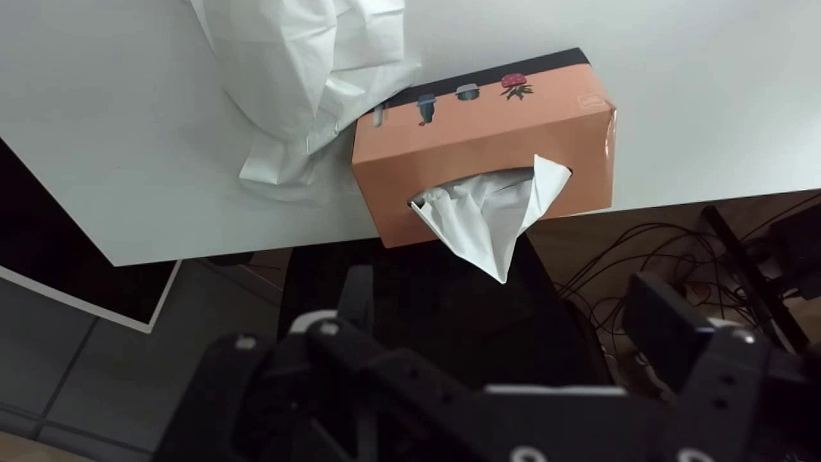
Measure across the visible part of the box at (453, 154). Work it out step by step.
Real size: about 23.2 cm
Opposite edges: (354, 174), (614, 123)
Apparent size = sqrt((614 - 354)^2 + (174 - 123)^2) = 265 px
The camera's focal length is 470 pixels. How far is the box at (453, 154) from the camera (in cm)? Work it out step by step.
Distance = focal length * real size / apparent size = 470 * 23.2 / 265 = 41.1 cm
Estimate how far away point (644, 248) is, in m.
1.785
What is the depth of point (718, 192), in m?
0.629
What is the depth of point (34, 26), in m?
0.457
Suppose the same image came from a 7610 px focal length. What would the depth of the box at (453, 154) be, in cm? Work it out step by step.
Distance = focal length * real size / apparent size = 7610 * 23.2 / 265 = 666.2 cm
